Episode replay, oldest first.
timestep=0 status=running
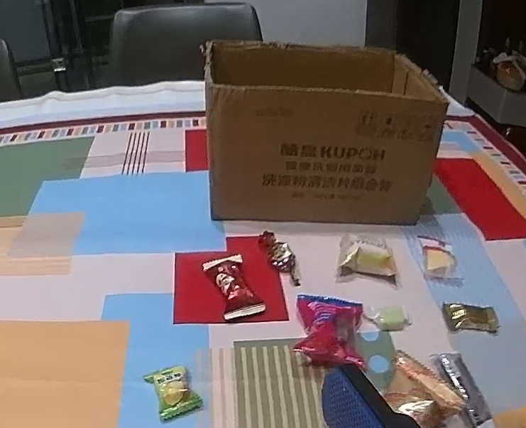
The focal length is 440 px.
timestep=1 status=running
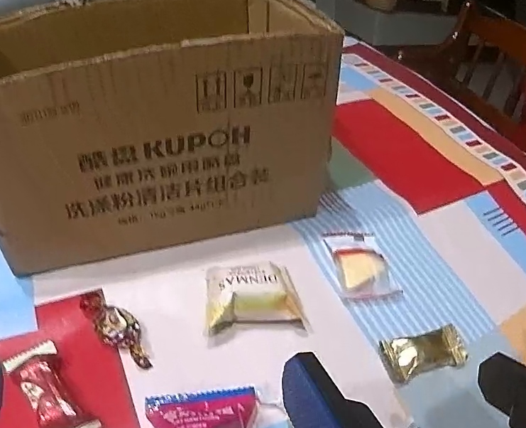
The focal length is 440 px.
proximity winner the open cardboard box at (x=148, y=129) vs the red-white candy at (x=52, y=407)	the red-white candy
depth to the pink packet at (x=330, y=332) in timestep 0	31 cm
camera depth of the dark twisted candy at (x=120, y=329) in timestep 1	23 cm
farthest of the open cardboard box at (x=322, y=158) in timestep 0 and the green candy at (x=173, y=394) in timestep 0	the open cardboard box
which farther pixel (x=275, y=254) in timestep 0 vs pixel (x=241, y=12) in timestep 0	pixel (x=241, y=12) in timestep 0
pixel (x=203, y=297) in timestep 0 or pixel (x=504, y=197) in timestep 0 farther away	pixel (x=504, y=197) in timestep 0
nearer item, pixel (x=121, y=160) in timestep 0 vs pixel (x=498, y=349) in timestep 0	pixel (x=498, y=349) in timestep 0
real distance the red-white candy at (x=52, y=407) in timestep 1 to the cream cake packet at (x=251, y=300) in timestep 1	13 cm
